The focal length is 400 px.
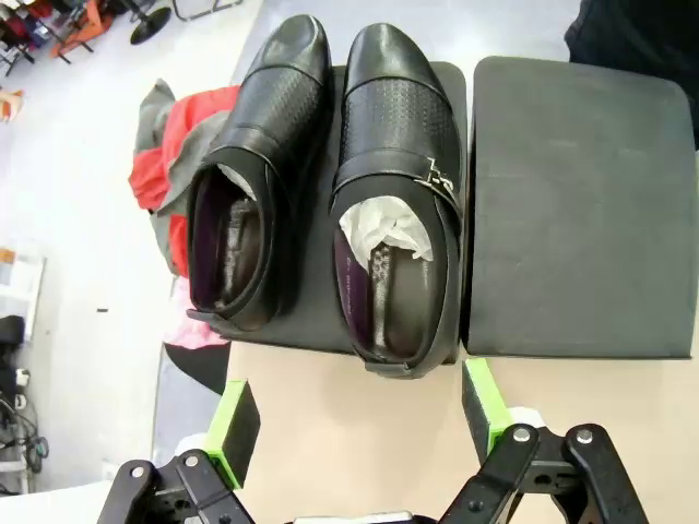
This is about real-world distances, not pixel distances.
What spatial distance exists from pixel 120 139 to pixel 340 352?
218.0cm

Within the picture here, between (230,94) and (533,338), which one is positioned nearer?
(533,338)

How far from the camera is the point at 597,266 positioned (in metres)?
0.28

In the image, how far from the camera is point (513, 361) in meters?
0.35

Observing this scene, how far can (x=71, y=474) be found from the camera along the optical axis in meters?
1.47

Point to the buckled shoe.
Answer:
(399, 207)

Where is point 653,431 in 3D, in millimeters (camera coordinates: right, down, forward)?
(302, 165, 292)

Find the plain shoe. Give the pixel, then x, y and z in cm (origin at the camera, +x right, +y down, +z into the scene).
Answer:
(257, 185), at (-6.2, -5.3, 24.6)

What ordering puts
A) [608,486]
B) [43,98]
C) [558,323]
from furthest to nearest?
[43,98] → [558,323] → [608,486]

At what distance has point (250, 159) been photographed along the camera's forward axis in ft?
0.81

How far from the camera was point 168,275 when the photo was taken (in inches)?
61.80

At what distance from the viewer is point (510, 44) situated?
141.4 centimetres

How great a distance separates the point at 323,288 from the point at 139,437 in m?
1.57

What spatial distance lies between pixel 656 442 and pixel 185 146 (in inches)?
31.12

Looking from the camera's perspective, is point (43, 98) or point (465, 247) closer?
point (465, 247)

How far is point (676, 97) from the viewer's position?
247 mm

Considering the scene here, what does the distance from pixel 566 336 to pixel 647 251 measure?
0.10 metres

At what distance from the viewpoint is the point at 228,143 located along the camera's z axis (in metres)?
0.26

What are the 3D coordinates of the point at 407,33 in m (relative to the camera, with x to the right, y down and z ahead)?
(0.245, -1.050, 1.551)

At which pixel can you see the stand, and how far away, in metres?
(579,197), 0.280 metres
